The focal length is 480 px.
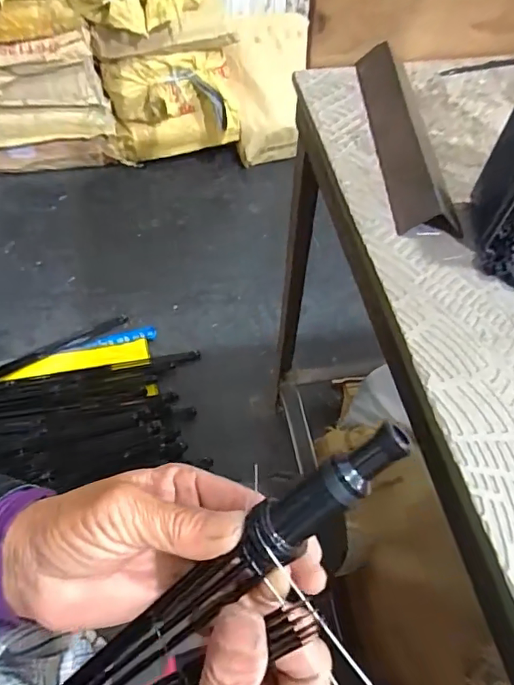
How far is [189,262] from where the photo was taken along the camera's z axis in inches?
56.92

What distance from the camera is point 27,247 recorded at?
1489mm

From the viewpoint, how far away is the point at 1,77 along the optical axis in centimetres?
139.4

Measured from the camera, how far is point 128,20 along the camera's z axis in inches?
50.83

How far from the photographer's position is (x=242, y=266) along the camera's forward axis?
1.433 m

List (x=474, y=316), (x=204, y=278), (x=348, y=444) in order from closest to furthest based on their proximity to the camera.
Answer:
1. (x=474, y=316)
2. (x=348, y=444)
3. (x=204, y=278)

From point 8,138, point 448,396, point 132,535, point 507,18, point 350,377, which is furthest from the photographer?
point 8,138

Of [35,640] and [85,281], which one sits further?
[85,281]

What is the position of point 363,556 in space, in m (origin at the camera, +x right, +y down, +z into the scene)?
(0.196, 0.393, 0.887)

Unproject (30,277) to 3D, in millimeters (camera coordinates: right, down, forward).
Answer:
(-674, -193, 1436)

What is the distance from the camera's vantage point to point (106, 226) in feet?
5.028

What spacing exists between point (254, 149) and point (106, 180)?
0.517 m

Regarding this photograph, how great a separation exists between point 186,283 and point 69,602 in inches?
48.11

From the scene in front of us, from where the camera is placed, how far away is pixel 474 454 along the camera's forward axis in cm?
28.3

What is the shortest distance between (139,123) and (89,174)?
242mm

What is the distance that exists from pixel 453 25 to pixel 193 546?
1.822 ft

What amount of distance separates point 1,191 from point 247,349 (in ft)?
3.440

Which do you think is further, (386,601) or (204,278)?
(204,278)

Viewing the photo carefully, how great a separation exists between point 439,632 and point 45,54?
167.2 cm

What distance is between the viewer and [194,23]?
1.420 meters

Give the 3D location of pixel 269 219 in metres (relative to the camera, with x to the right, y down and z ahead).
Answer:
(0.042, -0.399, 1.573)

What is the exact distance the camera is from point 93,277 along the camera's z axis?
1.417m
